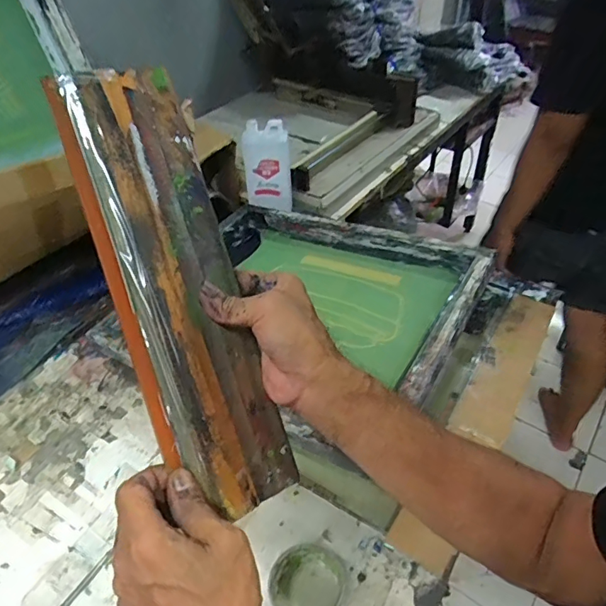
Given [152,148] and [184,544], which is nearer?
[184,544]

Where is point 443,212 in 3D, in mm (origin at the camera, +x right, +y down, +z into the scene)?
(587, -379, 2031)

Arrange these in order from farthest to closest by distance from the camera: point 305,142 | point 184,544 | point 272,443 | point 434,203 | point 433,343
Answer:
point 434,203 > point 305,142 > point 433,343 > point 272,443 > point 184,544

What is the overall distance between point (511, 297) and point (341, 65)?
2.994 ft

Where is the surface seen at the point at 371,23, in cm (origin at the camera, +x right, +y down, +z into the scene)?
(19.7, -80.5, 139.6)

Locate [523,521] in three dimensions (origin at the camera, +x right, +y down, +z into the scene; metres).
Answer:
(0.162, 0.161, 0.356)

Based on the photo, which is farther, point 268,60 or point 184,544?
point 268,60

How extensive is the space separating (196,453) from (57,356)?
63.2cm

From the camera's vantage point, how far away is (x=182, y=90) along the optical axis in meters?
1.725

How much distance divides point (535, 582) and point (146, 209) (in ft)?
1.335

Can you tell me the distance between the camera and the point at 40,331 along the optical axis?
106.4 centimetres

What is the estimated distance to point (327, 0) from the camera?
1.322 m

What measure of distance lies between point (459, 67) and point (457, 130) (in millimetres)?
200

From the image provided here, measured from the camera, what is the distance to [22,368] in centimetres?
105.7

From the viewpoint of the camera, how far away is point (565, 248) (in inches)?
47.13

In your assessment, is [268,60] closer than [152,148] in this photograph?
No

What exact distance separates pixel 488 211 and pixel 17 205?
2172mm

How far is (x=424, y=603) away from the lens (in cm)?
56.5

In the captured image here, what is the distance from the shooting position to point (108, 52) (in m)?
1.622

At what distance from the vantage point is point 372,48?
139.1 cm

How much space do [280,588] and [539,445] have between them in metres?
1.224

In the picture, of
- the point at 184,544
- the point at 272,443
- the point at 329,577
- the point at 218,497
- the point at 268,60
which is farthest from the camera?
the point at 268,60

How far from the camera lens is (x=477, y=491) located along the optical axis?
0.358 meters
